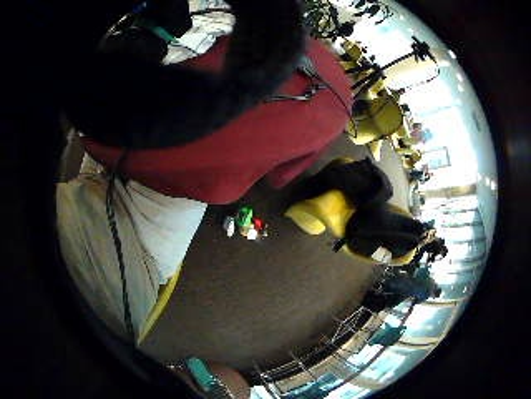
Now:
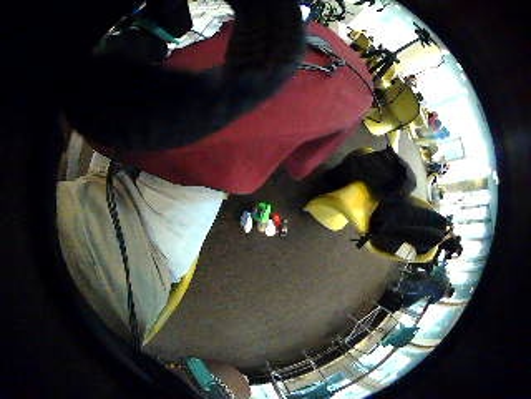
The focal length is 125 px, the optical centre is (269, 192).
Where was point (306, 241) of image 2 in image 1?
[286, 245]
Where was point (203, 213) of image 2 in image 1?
[189, 218]
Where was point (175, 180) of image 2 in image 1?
[168, 192]
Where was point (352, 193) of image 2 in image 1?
[330, 201]
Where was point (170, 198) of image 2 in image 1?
[157, 204]
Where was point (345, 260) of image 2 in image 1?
[325, 263]
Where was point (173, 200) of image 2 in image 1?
[161, 206]
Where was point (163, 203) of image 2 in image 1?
[151, 209]
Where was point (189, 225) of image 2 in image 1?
[176, 229]
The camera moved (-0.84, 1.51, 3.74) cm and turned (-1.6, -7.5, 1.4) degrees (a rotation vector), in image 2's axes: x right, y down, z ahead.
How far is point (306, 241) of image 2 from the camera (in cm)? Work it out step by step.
In image 1: (286, 245)
Lens distortion: small
With the camera's turn undone = (286, 245) rotated by (1.6, 7.5, -1.4) degrees = (304, 242)
Parallax in x = 304 - 306 = -2 px, too small to triangulate
Depth by eye ≈ 95.9 cm
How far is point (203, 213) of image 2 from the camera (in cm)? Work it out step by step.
In image 1: (189, 218)
Lens distortion: too large to triangulate
Depth by eye ≈ 27.4 cm
